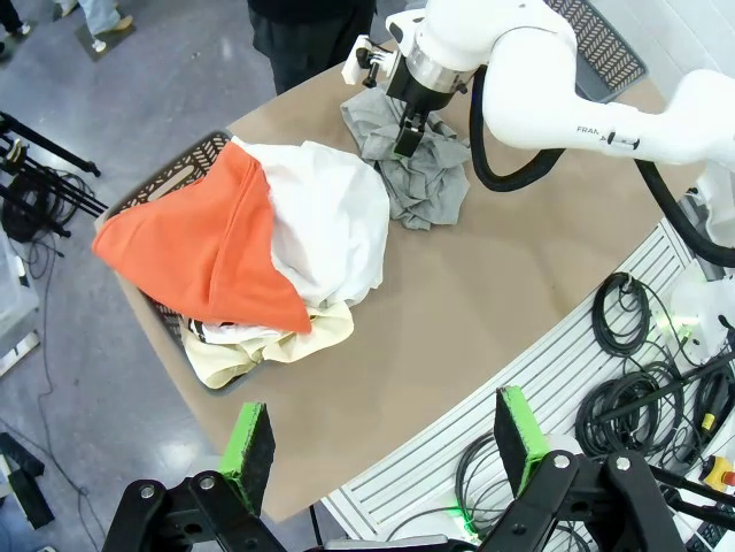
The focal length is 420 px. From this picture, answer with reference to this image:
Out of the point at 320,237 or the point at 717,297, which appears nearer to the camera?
the point at 320,237

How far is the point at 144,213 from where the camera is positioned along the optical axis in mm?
441

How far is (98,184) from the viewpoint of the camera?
1.507 meters

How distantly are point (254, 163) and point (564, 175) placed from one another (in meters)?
0.550

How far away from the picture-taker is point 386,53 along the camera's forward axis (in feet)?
1.649

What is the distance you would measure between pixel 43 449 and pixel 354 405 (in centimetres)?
166.0

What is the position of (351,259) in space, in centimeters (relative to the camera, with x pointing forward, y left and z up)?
(49.1, 1.6, 2.1)

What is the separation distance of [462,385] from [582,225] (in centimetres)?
36.1

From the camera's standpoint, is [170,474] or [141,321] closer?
[141,321]

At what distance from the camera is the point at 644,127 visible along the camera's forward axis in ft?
1.073

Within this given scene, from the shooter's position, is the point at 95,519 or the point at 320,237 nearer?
the point at 320,237

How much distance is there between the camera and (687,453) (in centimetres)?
79.1

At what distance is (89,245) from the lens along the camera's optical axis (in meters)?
1.464

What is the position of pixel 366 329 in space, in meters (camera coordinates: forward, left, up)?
(0.626, -0.001, -0.080)

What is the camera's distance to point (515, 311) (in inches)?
25.47

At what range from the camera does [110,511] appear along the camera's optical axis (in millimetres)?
1300

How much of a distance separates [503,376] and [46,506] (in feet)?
6.418
